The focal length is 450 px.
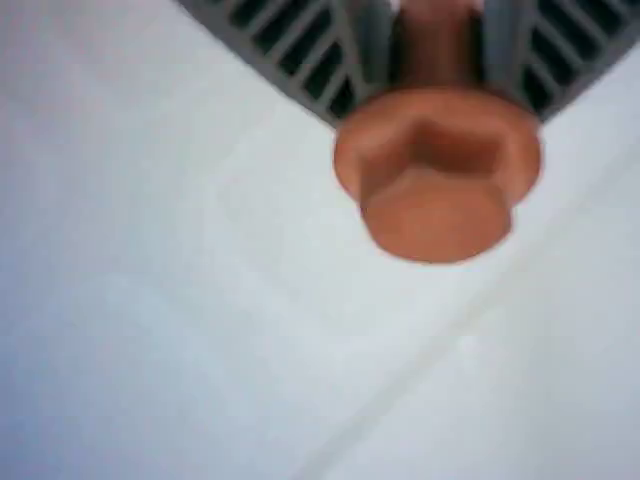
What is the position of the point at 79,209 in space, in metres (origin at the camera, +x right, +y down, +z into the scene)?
(-0.109, -0.014, 0.206)

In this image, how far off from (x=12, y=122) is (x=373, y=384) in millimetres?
207

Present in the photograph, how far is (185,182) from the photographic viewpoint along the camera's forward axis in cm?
20.5

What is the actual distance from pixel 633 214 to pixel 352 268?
0.137m

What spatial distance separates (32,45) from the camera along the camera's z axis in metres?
0.189

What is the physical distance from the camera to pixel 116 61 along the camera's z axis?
0.631 feet

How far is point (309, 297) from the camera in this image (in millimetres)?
221

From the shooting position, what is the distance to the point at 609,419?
0.244 metres

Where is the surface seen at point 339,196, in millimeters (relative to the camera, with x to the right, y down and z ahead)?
(9, -20, 210)

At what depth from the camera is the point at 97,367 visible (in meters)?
0.225

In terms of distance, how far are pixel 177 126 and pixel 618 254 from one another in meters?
0.218

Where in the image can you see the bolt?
(435,174)

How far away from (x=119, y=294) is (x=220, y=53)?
12.0cm

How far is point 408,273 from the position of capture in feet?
0.721

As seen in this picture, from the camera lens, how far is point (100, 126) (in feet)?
0.650
